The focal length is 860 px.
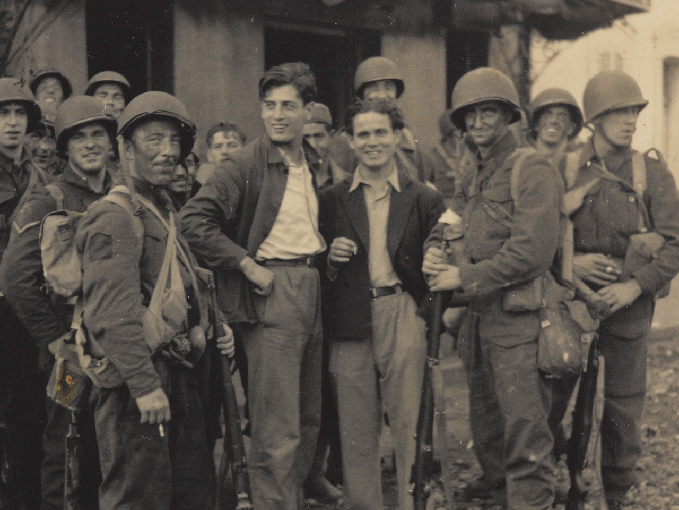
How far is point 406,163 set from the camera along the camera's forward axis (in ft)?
18.6

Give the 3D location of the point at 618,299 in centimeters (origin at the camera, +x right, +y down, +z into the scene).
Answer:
(134, 21, 426)

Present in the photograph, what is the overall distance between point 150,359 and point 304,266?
1117 mm

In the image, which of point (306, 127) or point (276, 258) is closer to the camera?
point (276, 258)

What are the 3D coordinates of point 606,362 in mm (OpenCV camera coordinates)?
(1345, 543, 4466)

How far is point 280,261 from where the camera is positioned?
157 inches

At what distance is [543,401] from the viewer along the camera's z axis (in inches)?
159

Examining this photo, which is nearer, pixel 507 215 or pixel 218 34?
pixel 507 215

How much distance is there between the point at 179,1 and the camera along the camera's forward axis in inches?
305

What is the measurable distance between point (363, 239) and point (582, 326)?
108 cm

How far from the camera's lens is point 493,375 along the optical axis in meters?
4.17

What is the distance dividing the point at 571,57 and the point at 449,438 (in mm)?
8787

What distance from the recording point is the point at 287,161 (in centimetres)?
405

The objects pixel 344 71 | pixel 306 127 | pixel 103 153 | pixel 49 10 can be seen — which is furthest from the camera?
pixel 344 71

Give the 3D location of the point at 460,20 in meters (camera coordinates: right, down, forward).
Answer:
(1.49, -2.88, 10.79)

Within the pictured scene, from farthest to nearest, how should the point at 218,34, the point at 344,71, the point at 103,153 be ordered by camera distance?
the point at 344,71
the point at 218,34
the point at 103,153

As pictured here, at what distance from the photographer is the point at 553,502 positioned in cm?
406

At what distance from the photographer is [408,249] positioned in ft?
13.7

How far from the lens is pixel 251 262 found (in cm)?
383

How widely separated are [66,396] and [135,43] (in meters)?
5.26

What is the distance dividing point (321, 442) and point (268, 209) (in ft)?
4.37

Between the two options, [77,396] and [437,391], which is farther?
[437,391]

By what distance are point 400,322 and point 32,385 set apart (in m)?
1.78
